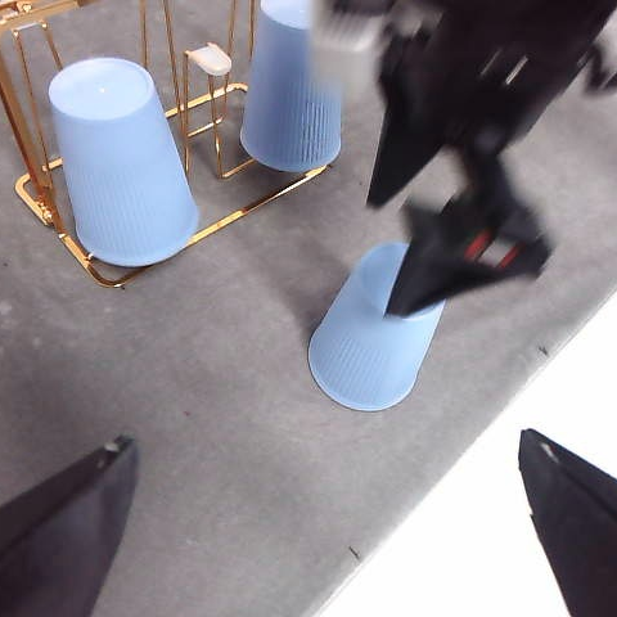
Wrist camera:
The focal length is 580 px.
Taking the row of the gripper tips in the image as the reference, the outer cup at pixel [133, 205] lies above it.
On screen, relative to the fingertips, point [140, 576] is lower.
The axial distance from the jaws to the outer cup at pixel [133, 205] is 25 centimetres.
